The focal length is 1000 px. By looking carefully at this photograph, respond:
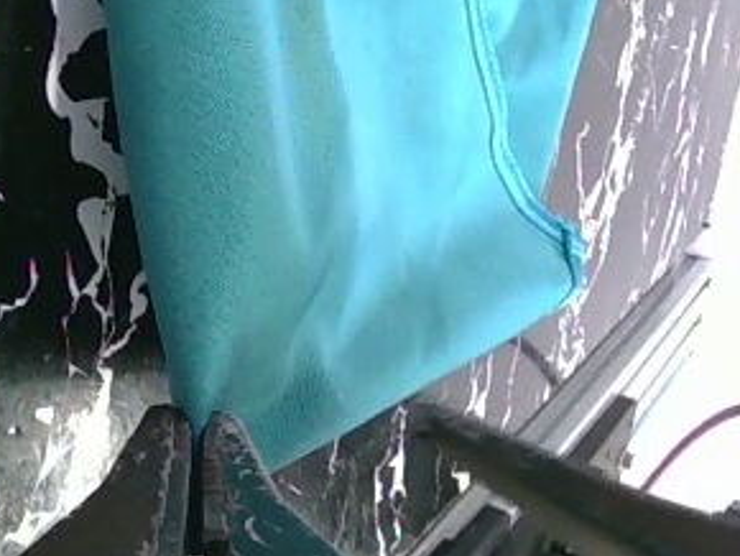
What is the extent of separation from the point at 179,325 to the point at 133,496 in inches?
2.40

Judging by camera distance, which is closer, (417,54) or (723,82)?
(417,54)

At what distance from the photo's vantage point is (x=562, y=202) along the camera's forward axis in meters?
0.389

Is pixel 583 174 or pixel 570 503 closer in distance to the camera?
pixel 570 503

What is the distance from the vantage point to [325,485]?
0.264 m

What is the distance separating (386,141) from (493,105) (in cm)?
5.6

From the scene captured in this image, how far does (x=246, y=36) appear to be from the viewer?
0.161m

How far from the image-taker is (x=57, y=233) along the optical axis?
0.153m

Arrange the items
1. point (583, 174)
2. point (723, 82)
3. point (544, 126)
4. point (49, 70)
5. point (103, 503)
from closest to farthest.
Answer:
point (103, 503) → point (49, 70) → point (544, 126) → point (583, 174) → point (723, 82)

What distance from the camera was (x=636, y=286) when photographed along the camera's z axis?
54.3cm

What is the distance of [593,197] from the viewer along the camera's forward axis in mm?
424

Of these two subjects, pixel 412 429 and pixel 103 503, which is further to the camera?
pixel 412 429

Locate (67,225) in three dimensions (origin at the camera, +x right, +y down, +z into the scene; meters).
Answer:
(-0.048, -0.008, 0.155)

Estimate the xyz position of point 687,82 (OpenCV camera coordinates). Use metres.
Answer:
(0.155, -0.097, 0.525)

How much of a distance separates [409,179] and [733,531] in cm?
11.9

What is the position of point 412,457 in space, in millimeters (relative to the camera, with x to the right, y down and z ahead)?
(13, 57, 320)

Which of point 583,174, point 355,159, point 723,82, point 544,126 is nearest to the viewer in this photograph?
point 355,159

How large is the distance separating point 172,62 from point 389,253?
95 millimetres

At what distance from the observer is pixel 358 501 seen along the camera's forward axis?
28.9 centimetres

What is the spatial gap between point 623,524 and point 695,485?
70.5 centimetres

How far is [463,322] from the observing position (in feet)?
0.851

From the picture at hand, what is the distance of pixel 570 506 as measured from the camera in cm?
15.5

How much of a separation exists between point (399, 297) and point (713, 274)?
1.841 feet
